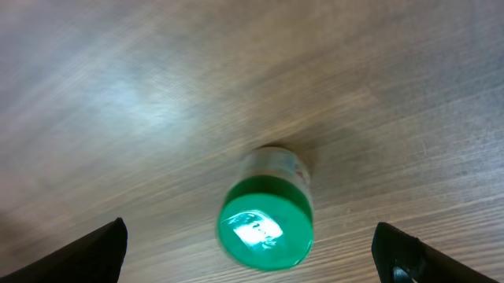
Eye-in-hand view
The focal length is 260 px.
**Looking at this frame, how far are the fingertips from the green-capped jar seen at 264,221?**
roughly 0.028 m

